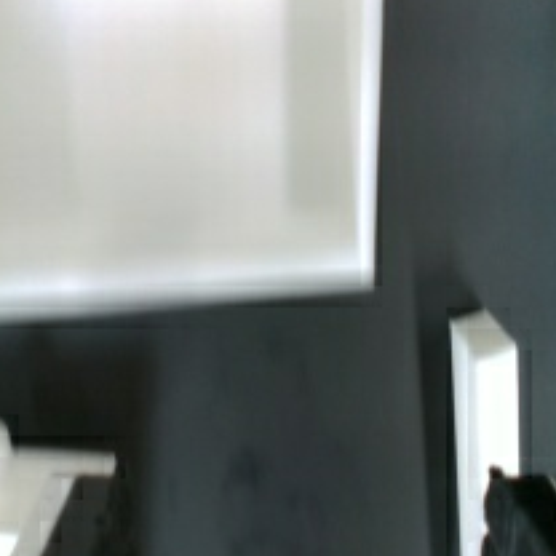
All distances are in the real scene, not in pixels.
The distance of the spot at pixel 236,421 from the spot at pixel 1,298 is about 13.0 cm.
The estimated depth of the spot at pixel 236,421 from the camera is 24.1 cm.
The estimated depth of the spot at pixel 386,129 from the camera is 22.0 cm.
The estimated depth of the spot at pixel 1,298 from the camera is 22.3 cm.
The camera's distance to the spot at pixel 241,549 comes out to 25.5 cm.
